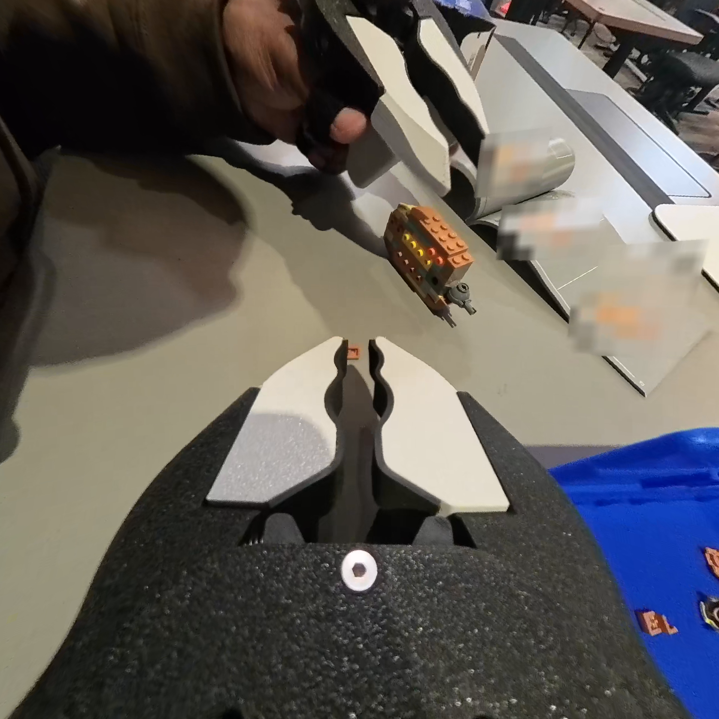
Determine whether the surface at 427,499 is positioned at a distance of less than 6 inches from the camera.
Yes
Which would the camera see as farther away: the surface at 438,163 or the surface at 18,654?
surface at 438,163
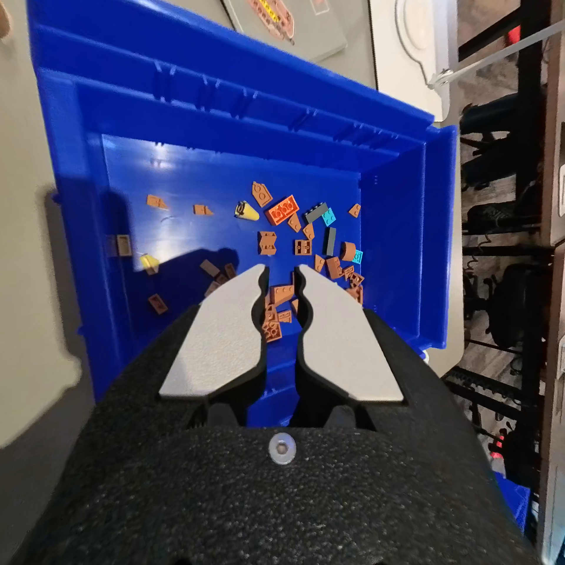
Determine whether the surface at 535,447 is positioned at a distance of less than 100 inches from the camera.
Yes
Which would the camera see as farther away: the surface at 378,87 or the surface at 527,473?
surface at 527,473
